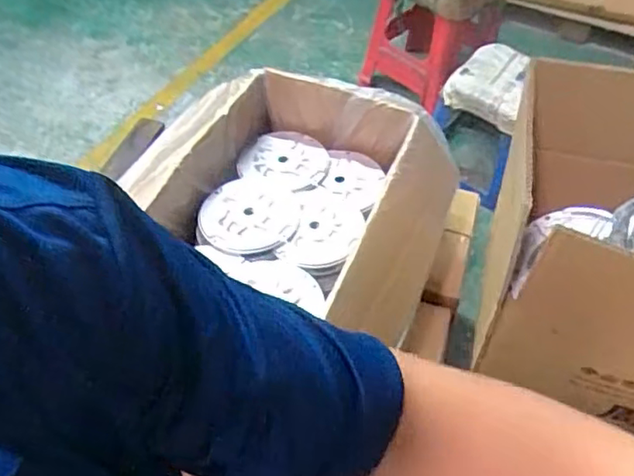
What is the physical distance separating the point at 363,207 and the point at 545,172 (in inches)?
9.83

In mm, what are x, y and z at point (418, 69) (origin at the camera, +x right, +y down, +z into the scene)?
(354, -586, 2139)

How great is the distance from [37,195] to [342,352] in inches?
6.66

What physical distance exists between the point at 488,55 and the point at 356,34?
66.4 cm

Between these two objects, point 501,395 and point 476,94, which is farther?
point 476,94

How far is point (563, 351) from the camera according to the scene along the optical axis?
62.4cm

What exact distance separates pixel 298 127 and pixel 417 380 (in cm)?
68.8

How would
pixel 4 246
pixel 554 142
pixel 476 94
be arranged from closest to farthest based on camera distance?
pixel 4 246 < pixel 554 142 < pixel 476 94

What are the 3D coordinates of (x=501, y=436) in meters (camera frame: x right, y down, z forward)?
(0.103, 0.111, 0.343)

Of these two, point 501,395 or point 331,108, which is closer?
point 501,395

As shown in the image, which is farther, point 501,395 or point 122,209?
point 501,395

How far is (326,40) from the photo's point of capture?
232.1 centimetres

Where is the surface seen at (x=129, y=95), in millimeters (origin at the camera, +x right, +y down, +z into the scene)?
(-646, -489, 2116)

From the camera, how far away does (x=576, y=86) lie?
2.269ft

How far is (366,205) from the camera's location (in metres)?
0.886

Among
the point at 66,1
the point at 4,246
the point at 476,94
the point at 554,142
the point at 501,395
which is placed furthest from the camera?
the point at 66,1

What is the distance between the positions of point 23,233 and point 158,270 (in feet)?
0.185

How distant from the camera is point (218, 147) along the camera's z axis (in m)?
0.885

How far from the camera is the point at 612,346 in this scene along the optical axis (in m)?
0.586

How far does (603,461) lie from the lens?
1.068ft

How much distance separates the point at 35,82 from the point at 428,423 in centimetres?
222.3

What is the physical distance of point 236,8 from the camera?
7.827ft

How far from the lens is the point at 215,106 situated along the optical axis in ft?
2.940
